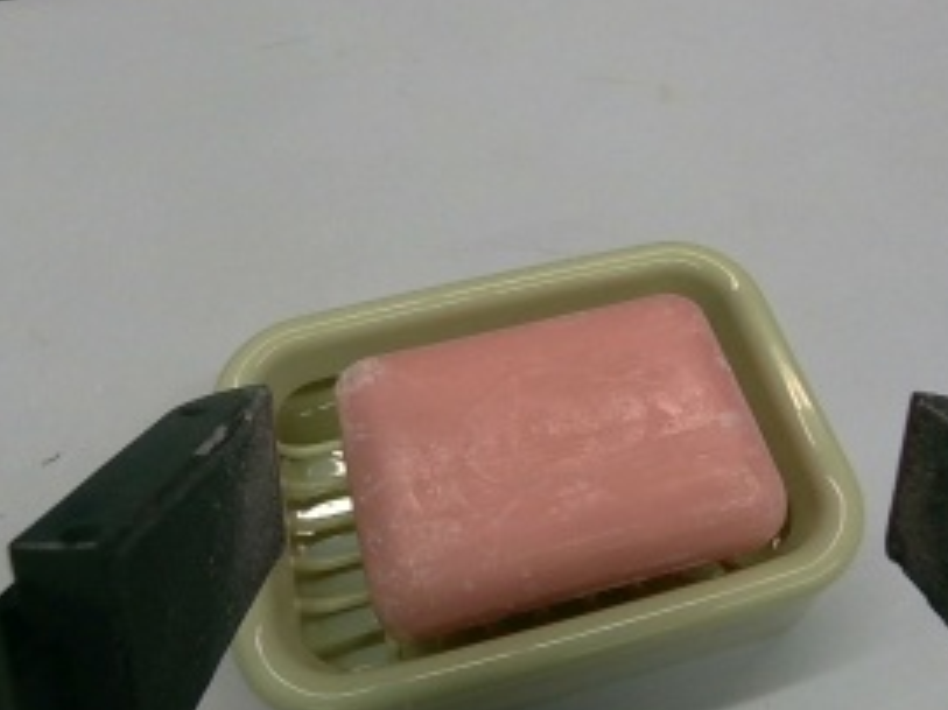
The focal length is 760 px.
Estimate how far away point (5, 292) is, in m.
0.208
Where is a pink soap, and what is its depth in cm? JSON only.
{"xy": [564, 473], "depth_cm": 13.5}
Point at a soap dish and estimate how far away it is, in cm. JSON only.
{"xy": [365, 690], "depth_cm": 13.0}
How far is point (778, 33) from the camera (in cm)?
26.2
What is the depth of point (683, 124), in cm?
24.1
